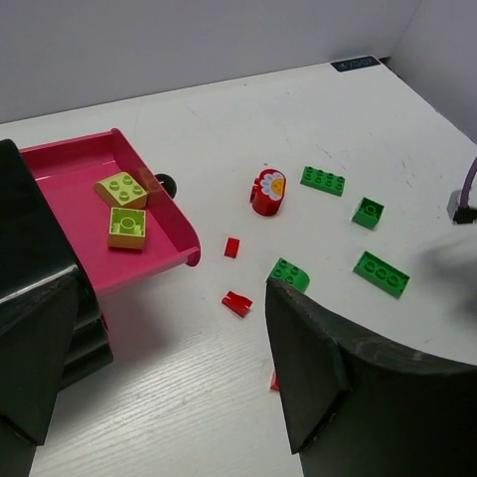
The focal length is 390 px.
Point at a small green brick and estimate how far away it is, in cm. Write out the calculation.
Position in the image: (371, 267)
Edge pixels: (359, 261), (404, 288)
Span in pixels = sqrt((404 - 359)**2 + (288 - 261)**2) = 52 px
True span ~ 6.4 cm
Depth = focal length * true span / span in pixels = 390 * 6.4 / 52 = 48.0 cm
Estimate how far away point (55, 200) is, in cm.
37.3
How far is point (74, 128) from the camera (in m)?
0.625
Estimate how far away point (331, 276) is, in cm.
50.5
